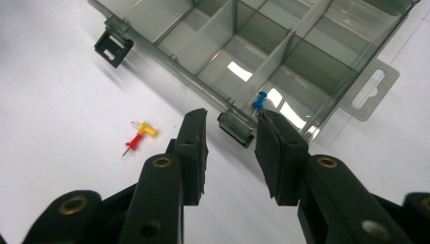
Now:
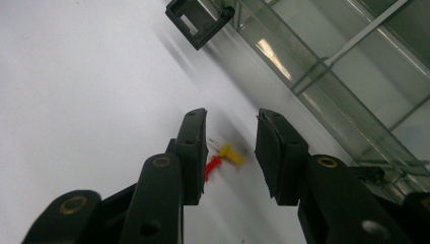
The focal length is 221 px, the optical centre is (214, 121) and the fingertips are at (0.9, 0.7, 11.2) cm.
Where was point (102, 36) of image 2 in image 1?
[61, 72]
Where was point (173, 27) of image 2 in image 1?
[101, 58]
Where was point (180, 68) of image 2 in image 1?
[113, 84]
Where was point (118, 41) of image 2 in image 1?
[71, 73]
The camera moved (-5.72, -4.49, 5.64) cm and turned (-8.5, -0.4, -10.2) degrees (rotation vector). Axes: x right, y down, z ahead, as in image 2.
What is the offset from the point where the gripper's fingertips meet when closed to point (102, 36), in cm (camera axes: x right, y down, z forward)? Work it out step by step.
Same point in image 1: (61, 72)
Lens distortion: small
Corrected for the turn = (61, 72) rotated by (8.5, 0.4, 10.2) degrees = (70, 8)
Shift in x = 70 − 102 = -32 px
Pixels from centre = 70 − 214 = -144 px
Depth = (focal length × move right − pixels from centre × move ahead) / shift = (221 × (-5.72) − (-144) × 5.64) / (-32) = (-1264.12 − (-812.16)) / (-32) = -451.96 / (-32) = 14.1 cm
Right of the camera = (x − centre x) × depth / focal length = (102 − 214) × 14.1 / 221 = -7.1 cm
Down from the camera = (y − centre y) × depth / focal length = (36 − 121) × 14.1 / 221 = -5.4 cm
From the fingertips = (right, down, depth) − fingertips = (-7.1, -5.4, 14.1) − (0.9, 0.7, 11.2) = (-8.0, -6.1, 2.9) cm
Between the fingers? no
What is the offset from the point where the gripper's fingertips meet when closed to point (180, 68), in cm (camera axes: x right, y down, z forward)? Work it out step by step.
Same point in image 1: (113, 84)
Lens distortion: small
Corrected for the turn = (113, 84) rotated by (8.5, 0.4, 10.2) degrees = (122, 31)
Shift in x = 122 − 180 = -58 px
Pixels from centre = 122 − 214 = -92 px
Depth = (focal length × move right − pixels from centre × move ahead) / shift = (221 × (-5.72) − (-92) × 5.64) / (-58) = (-1264.12 − (-518.88)) / (-58) = -745.24 / (-58) = 12.8 cm
Right of the camera = (x − centre x) × depth / focal length = (180 − 214) × 12.8 / 221 = -2.0 cm
Down from the camera = (y − centre y) × depth / focal length = (68 − 121) × 12.8 / 221 = -3.1 cm
From the fingertips = (right, down, depth) − fingertips = (-2.0, -3.1, 12.8) − (0.9, 0.7, 11.2) = (-2.9, -3.8, 1.6) cm
Between the fingers? no
